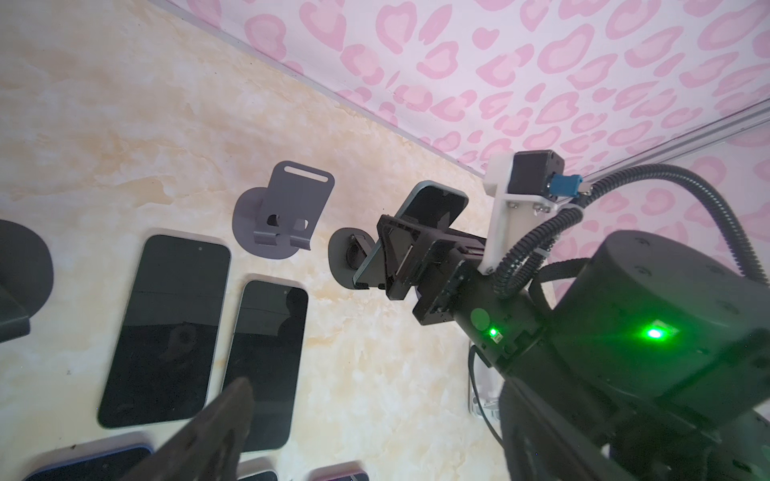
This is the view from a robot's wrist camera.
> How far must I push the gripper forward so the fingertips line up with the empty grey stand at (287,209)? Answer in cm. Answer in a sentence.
The along-axis distance from the fingertips to the empty grey stand at (287,209) works out to 18.6 centimetres.
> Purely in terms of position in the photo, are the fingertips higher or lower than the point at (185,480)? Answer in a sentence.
In the photo, the fingertips appear higher than the point at (185,480).
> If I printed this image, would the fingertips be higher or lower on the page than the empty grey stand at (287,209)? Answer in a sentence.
In the image, the fingertips appear lower than the empty grey stand at (287,209).
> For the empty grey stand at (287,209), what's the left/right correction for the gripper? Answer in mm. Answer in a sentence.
The left/right gap between the gripper fingers and the empty grey stand at (287,209) measures 82 millimetres left.
